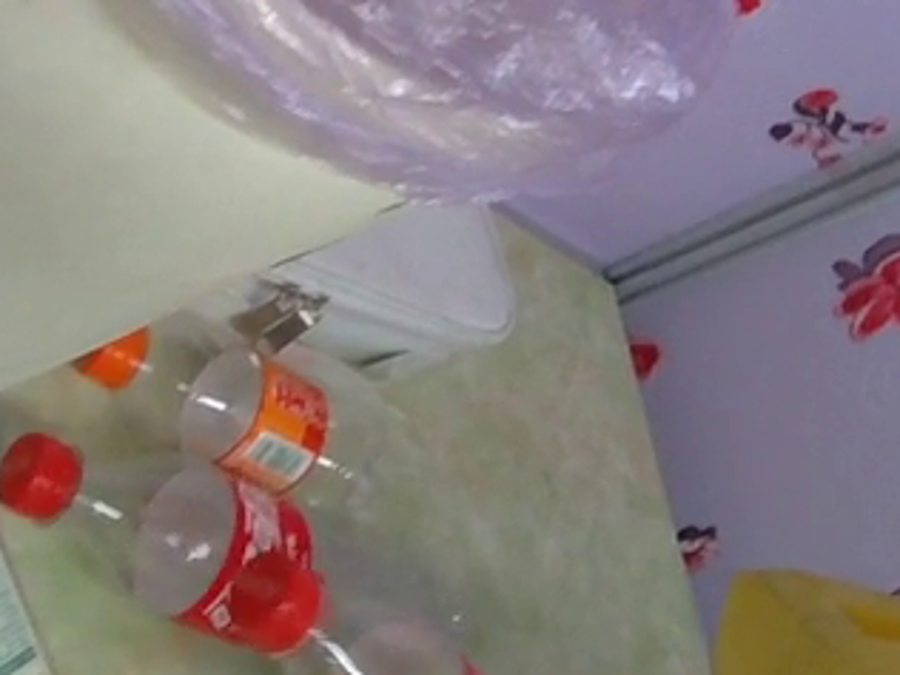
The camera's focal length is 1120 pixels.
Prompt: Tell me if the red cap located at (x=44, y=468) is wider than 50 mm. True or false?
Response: false

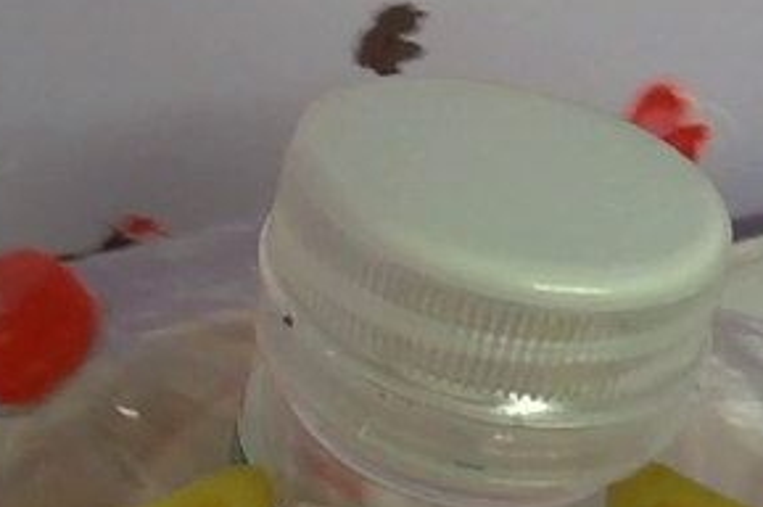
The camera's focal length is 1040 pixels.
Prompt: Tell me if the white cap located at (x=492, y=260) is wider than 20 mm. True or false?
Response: true

